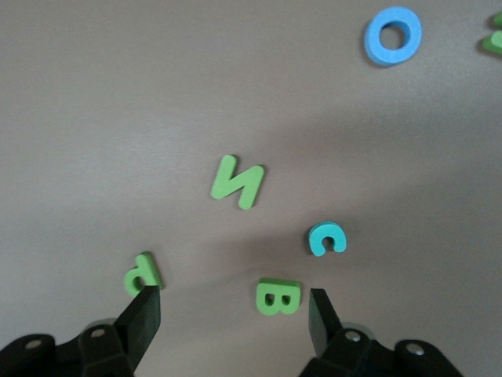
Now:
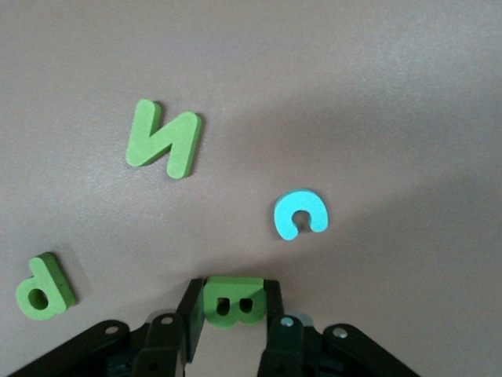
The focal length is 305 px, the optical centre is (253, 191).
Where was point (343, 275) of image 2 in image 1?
[353, 282]
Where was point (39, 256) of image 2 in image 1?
[142, 254]
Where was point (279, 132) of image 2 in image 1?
[317, 182]
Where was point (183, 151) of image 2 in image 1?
[251, 191]
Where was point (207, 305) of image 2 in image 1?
[258, 298]
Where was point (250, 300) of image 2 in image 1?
[289, 296]
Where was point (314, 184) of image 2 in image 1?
[338, 219]
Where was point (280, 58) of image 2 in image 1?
[322, 133]
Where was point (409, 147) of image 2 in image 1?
[405, 198]
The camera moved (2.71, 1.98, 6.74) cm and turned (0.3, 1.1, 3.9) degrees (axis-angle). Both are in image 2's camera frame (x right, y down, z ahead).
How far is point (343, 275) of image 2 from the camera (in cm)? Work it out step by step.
Match in image 1: (353, 282)
Lens distortion: small
With the camera's turn undone = (353, 282) rotated by (-0.3, -1.1, -3.9) degrees = (353, 276)
Parallax in x = 353 - 343 = 10 px
Pixels from centre = 353 - 253 = 100 px
Depth = (focal length · move right - pixels from centre · move ahead) / parallax = (305 · 2.71 - 100 · 6.74) / 10 = (826.55 - 674) / 10 = 152.55 / 10 = 15.3 cm
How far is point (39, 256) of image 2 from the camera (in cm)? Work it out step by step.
Match in image 1: (142, 254)
Lens distortion: small
With the camera's turn undone = (142, 254) rotated by (-0.3, -1.1, -3.9) degrees = (140, 264)
Parallax in x = 140 - 39 = 101 px
Pixels from centre = 140 - 253 = -113 px
Depth = (focal length · move right - pixels from centre · move ahead) / parallax = (305 · 2.71 - (-113) · 6.74) / 101 = (826.55 - (-761.62)) / 101 = 1588.17 / 101 = 15.7 cm
